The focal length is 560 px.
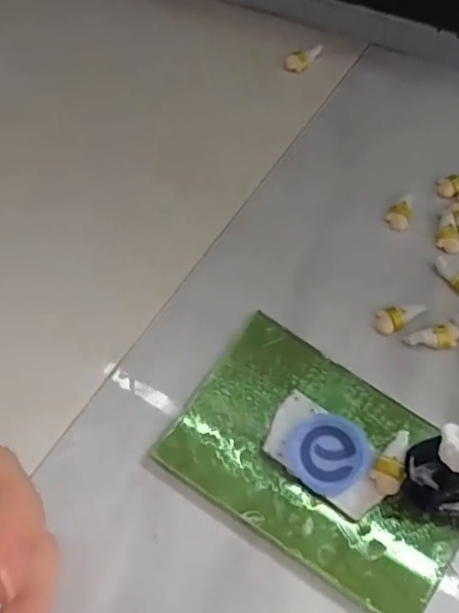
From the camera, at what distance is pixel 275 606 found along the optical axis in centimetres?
17.7

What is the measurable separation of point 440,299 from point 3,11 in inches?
13.87

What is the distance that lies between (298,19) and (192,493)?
0.249 meters

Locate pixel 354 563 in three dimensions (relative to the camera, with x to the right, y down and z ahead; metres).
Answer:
(0.041, 0.084, 0.182)

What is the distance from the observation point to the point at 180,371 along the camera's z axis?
0.711 ft

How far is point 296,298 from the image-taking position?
228mm

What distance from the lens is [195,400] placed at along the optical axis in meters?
0.209

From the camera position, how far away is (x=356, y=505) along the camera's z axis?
18.7 cm

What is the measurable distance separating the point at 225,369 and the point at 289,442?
1.50 inches

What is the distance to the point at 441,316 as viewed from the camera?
22.3 centimetres

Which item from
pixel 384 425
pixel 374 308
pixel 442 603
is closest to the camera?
pixel 442 603

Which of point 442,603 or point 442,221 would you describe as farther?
point 442,221

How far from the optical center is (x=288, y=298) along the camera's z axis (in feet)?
0.747

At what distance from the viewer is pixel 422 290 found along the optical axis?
231 mm

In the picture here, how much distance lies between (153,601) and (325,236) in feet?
0.507

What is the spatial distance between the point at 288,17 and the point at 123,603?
0.286 metres

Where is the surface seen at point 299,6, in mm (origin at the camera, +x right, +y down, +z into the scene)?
(37, -159, 293)

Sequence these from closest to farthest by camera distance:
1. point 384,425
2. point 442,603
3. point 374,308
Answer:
1. point 442,603
2. point 384,425
3. point 374,308

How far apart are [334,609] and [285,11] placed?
0.936 feet

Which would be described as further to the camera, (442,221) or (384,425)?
(442,221)

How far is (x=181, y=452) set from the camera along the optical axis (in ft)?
0.659

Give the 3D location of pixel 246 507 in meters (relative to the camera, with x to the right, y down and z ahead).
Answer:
(0.006, 0.069, 0.191)

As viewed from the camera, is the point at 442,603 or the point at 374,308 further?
the point at 374,308
